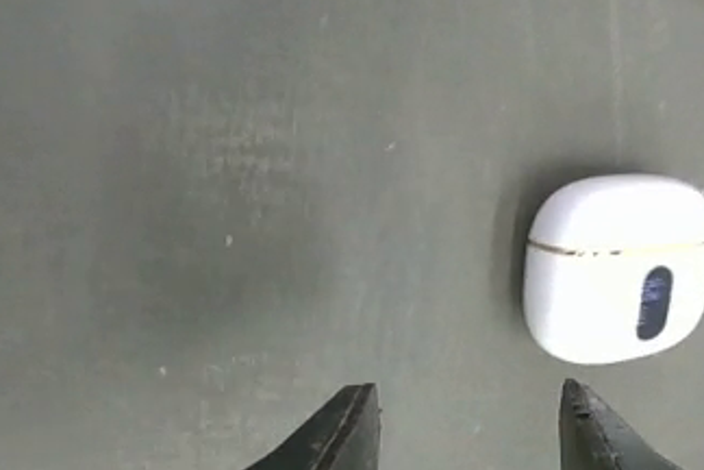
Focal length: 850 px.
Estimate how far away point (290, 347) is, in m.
0.176
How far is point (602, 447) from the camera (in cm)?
11.3
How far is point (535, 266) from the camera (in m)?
0.195
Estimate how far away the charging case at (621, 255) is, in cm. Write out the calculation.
Actual size ≈ 4.3 cm
Opposite edges: (621, 177), (621, 360)
Size in the image = 360 − 177 = 183 px
Distance from the camera = focal length × actual size / size in the image = 850 × 4.3 / 183 = 20.0 cm
